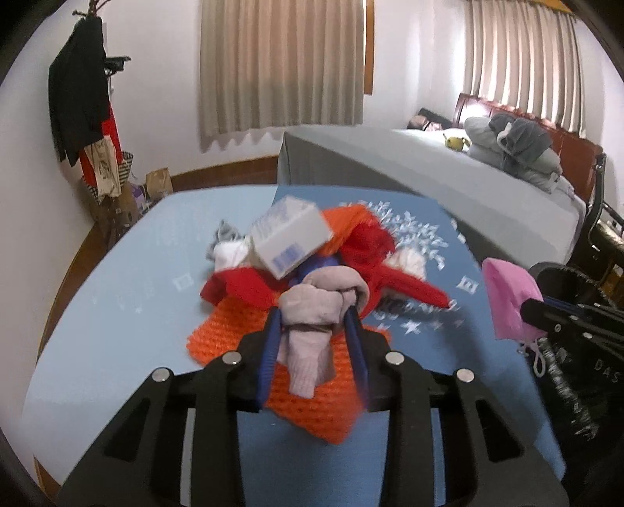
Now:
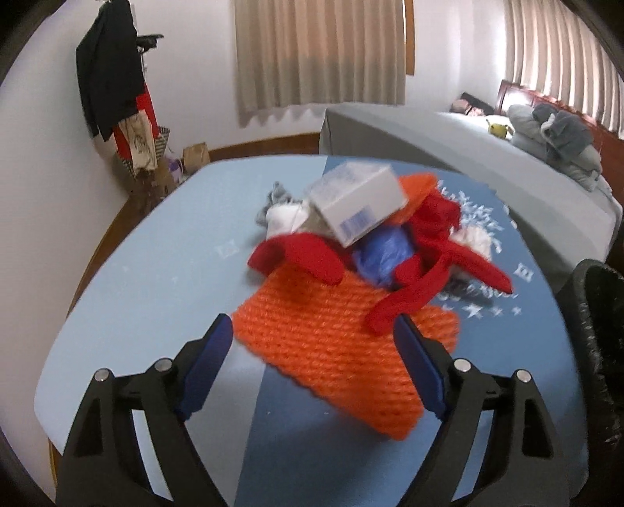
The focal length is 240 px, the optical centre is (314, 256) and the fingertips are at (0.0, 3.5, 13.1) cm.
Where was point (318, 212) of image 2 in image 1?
[255, 249]
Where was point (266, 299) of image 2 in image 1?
[217, 325]
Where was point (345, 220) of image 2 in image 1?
[276, 256]
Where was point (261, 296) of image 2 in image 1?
[213, 322]
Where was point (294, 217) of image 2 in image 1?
[235, 254]
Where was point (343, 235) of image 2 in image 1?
[276, 269]
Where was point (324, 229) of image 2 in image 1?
[261, 263]
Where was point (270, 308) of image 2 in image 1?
[220, 332]
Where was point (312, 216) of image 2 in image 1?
[252, 251]
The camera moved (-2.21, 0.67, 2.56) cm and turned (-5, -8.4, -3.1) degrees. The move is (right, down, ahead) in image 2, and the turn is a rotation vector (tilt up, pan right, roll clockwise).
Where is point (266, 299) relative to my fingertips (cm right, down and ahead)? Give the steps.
Same point in image 1: (217, 325)
Lens distortion: too large to triangulate
Estimated depth ≈ 17.9 cm
Right of the camera ≈ -3.7 cm
Down from the camera ≈ 3.3 cm
From the fingertips = (right, down, depth) - fingertips = (-3.7, 3.3, 17.9) - (0.0, 3.5, 13.1) = (-3.7, -0.2, 4.8) cm
Between the fingers? no
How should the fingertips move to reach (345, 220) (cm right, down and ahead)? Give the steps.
Same point in image 1: (276, 256)
Lens distortion: small
With the camera's turn undone = (276, 256) rotated by (5, 8.4, 3.1) degrees = (312, 234)
Shift in x = 312 - 345 = -33 px
Pixels from centre = 312 - 314 = -2 px
Depth = (focal length × move right - pixels from centre × move ahead) / shift = (240 × (-2.21) - (-2) × 2.56) / (-33) = (-530.4 - (-5.12)) / (-33) = -525.28 / (-33) = 15.9 cm
Right of the camera = (x - centre x) × depth / focal length = (345 - 314) × 15.9 / 240 = 2.1 cm
Down from the camera = (y - centre y) × depth / focal length = (220 - 256) × 15.9 / 240 = -2.4 cm
From the fingertips = (right, down, depth) - fingertips = (2.1, -2.4, 15.9) - (0.0, 3.5, 13.1) = (2.1, -5.9, 2.8) cm
Between the fingers? no
